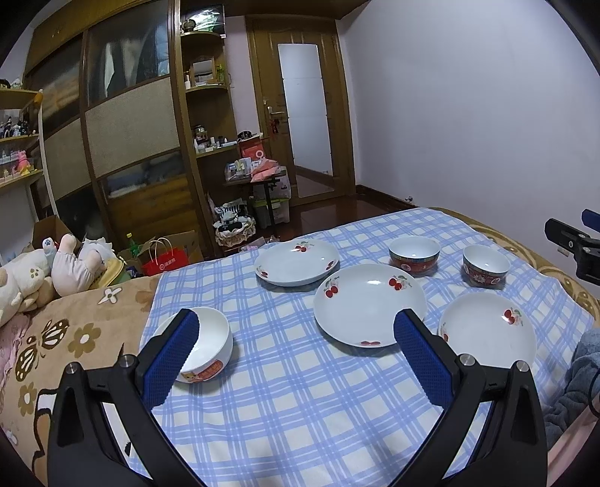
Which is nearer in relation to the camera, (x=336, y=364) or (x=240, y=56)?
(x=336, y=364)

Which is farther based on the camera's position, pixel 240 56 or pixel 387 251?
pixel 240 56

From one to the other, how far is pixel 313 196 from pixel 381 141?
872 millimetres

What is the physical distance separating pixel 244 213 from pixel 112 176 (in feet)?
3.293

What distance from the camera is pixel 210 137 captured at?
1418mm

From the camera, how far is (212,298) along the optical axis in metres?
0.456

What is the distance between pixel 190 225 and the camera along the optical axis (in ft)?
4.653

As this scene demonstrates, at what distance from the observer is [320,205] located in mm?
2245

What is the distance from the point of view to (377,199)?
2.150 m

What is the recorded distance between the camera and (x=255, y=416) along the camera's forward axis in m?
0.229

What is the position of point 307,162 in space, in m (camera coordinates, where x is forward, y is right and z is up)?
(2.177, 0.105, 0.798)

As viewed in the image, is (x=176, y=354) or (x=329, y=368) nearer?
(x=176, y=354)

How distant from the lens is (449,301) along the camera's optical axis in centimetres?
33.9

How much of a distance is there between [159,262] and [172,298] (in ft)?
2.086

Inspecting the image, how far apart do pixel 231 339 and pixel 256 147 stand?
1723 mm

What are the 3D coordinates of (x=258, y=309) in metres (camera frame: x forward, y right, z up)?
(0.410, -0.070, -0.121)

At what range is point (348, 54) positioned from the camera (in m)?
1.689

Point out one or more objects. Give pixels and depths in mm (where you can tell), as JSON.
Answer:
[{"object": "white bowl", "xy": [210, 344], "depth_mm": 338}, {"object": "brown flowered blanket", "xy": [75, 329]}, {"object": "door", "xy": [303, 111], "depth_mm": 1942}]
